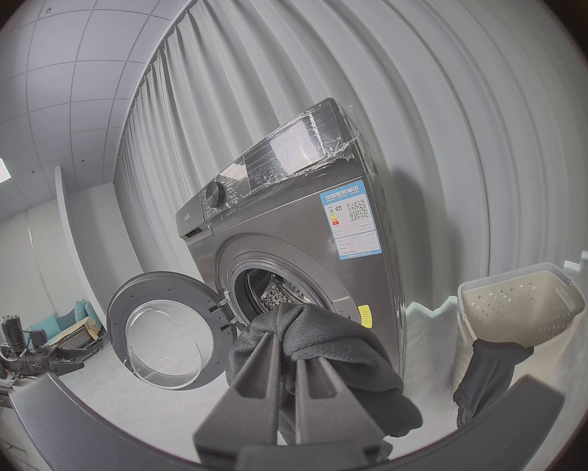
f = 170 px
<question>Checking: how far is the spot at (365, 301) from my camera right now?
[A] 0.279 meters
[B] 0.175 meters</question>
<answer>A</answer>
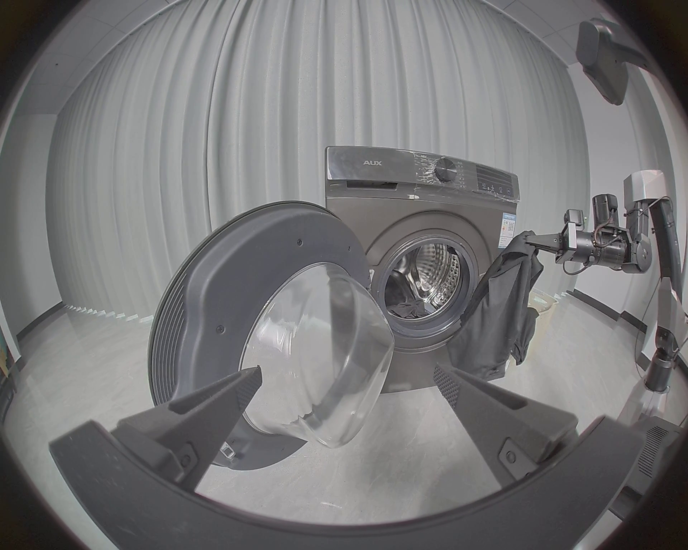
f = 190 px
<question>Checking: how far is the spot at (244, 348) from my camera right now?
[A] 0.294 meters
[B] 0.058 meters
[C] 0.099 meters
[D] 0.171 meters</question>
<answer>D</answer>
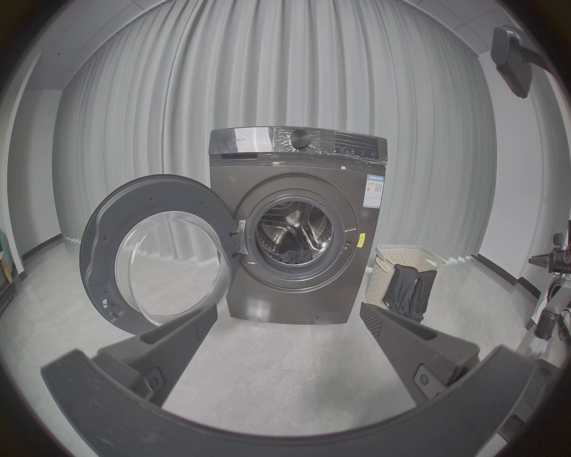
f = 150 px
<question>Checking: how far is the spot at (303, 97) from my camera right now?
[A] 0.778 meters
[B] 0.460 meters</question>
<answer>A</answer>
